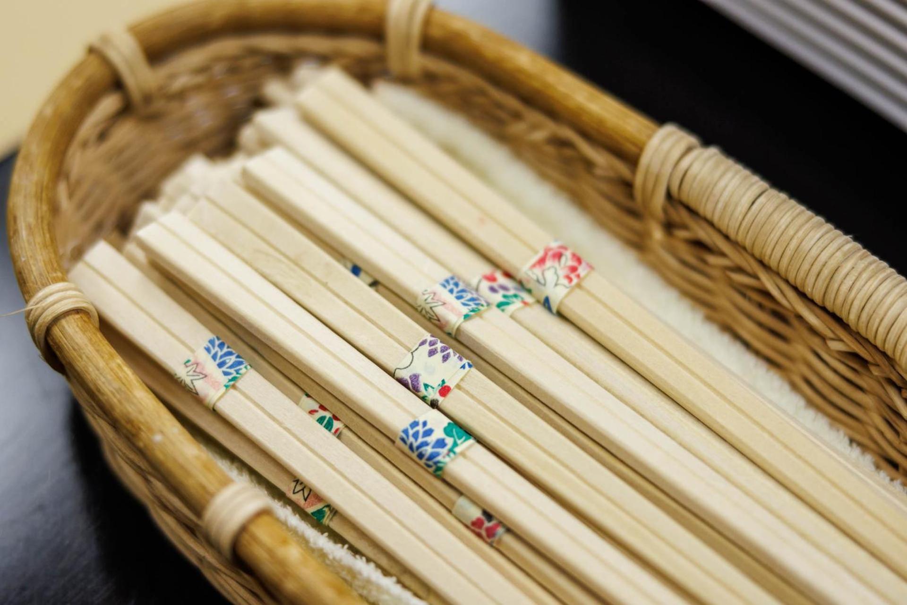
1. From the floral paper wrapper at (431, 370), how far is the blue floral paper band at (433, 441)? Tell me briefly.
Roughly 17 mm.
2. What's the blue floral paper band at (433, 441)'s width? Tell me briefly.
Roughly 13 mm.
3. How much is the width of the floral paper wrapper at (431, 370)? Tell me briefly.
Around 15 mm across.
